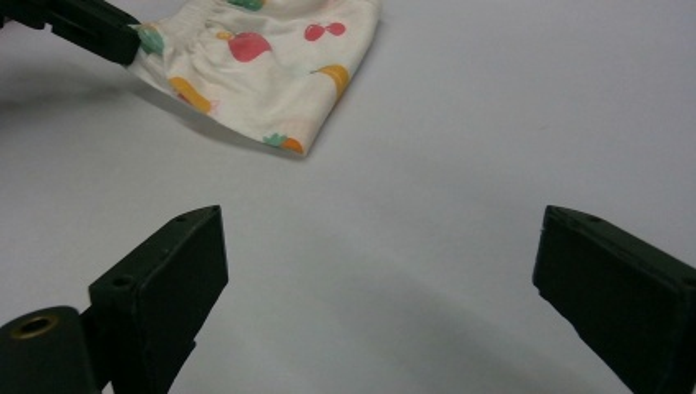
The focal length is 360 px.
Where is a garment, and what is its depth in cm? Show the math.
Position in the image: (271, 56)
Edges: (140, 77), (352, 77)
Apparent span = 352 - 140 = 212 px
Real span ≈ 12.6 cm
Depth = focal length × real span / apparent span = 360 × 12.6 / 212 = 21.4 cm
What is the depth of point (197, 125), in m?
0.208
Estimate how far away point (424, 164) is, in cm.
17.7
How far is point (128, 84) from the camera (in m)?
0.240
